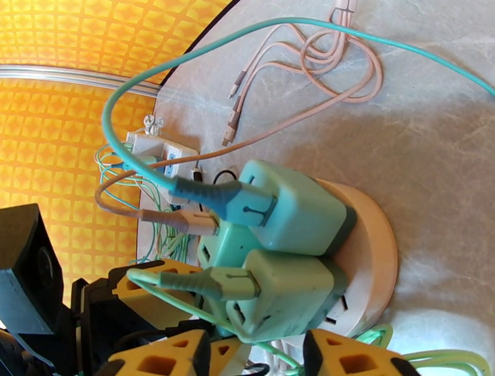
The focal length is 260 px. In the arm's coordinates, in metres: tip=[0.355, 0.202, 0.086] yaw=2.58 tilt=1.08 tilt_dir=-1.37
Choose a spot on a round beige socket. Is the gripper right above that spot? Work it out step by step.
Round beige socket: at (372, 248)
Going straight down, the gripper lands at: (302, 321)
Gap right in the image ≈ 0.021 m
Gap up in the image ≈ 0.031 m
Image right, in the arm's axes = (cos(yaw), sin(yaw)) = (cos(2.58), sin(2.58)) = (-0.846, 0.533)
Image up, in the arm's axes = (-sin(yaw), cos(yaw)) = (-0.533, -0.846)
Move = gap right × image right + gap up × image up = 0.021 × (-0.846, 0.533) + 0.031 × (-0.533, -0.846) = (-0.034, -0.015) m
Target = tip + move = (0.355, 0.202) + (-0.034, -0.015) = (0.321, 0.187) m
Length of the move = √((-0.034)² + (-0.015)²) = 0.037 m
Lined up (within 0.02 m)? 0.037 ≥ 0.02, so no
